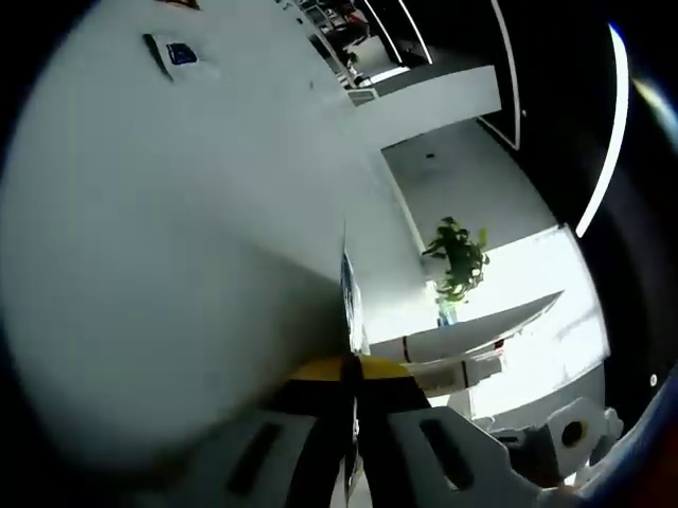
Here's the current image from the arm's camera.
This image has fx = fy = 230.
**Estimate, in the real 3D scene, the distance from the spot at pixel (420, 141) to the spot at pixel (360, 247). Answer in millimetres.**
3792 millimetres

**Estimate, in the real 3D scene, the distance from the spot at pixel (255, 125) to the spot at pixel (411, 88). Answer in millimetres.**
2790 millimetres

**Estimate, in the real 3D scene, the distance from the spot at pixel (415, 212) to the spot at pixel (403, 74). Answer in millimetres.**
1947 millimetres

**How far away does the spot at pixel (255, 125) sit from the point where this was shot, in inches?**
The depth is 5 inches.

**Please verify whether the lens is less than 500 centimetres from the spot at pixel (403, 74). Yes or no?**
Yes.

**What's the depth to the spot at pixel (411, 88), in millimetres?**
Roughly 2028 millimetres from the viewpoint.

